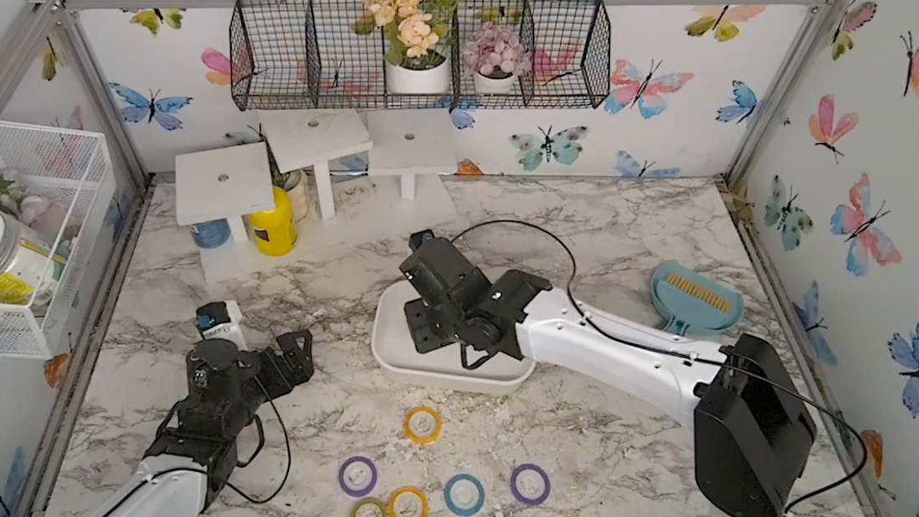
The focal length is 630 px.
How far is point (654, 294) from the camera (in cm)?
104.4
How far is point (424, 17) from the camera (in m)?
0.82
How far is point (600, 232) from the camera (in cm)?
115.5
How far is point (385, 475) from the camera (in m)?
0.87
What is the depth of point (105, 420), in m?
0.93
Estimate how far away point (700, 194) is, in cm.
121.9
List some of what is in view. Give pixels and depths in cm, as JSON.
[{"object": "blue tape roll", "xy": [464, 494], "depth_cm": 85.7}, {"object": "white tiered stand", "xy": [234, 184], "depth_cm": 101.5}, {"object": "white pot purple flowers", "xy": [494, 56], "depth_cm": 88.7}, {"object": "glass jar behind bottle", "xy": [302, 182], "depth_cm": 111.1}, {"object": "white pot peach flowers", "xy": [415, 26], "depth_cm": 82.8}, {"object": "blue cup", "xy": [215, 233], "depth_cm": 107.8}]
